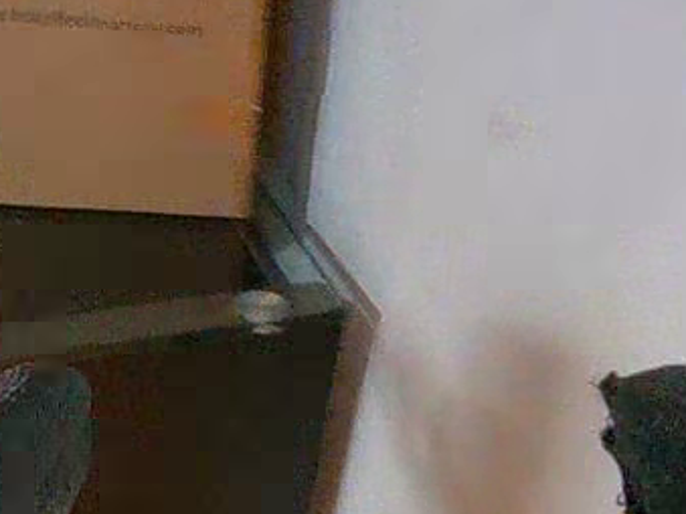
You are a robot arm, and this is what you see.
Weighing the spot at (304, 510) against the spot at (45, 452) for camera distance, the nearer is the spot at (45, 452).
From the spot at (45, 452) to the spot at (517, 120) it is 30.9 centimetres.
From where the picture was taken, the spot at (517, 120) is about 36.3 centimetres away.
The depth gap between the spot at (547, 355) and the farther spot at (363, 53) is 11.9 centimetres.
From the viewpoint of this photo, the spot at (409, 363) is 47.8 centimetres away.
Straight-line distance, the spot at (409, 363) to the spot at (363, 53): 18.1 centimetres.
